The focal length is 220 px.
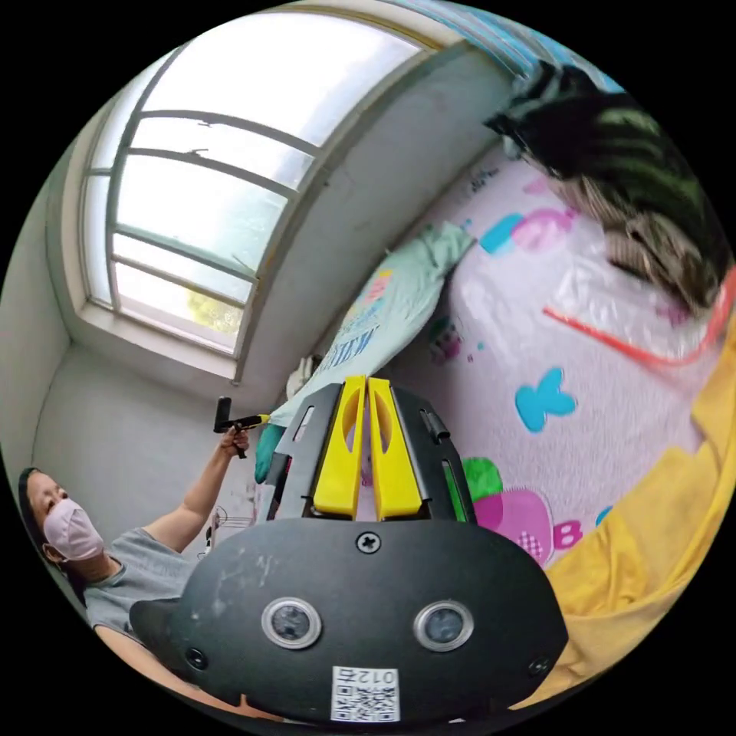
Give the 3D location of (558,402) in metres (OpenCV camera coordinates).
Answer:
(0.313, 0.043, 0.273)

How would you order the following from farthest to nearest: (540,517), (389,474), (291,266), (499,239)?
1. (291,266)
2. (499,239)
3. (540,517)
4. (389,474)

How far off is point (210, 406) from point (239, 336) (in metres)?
1.083

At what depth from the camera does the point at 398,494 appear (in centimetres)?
6.1

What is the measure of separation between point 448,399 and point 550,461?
0.835 ft

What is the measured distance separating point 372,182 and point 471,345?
83.6 centimetres

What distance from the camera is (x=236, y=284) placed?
1.292 meters

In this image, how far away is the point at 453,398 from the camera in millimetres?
462

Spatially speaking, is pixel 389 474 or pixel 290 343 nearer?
pixel 389 474

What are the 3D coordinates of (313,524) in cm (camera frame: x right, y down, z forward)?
(-1.4, 3.8, 4.7)

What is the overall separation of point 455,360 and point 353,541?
0.499 m

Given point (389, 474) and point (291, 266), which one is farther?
point (291, 266)

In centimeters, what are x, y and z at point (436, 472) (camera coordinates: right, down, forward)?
(2.3, 3.3, 6.7)

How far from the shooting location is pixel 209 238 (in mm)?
987

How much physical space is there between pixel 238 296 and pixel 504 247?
5.394 feet

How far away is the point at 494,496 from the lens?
312 millimetres

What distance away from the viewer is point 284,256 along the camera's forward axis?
3.171ft

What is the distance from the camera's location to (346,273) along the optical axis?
1.104 meters

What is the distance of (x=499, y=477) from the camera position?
31.9cm

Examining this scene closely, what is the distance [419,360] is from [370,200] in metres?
0.782

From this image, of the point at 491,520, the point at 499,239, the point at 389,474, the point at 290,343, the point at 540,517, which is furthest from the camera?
the point at 290,343

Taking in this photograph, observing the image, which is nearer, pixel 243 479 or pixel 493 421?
pixel 493 421

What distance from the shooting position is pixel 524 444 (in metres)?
0.303
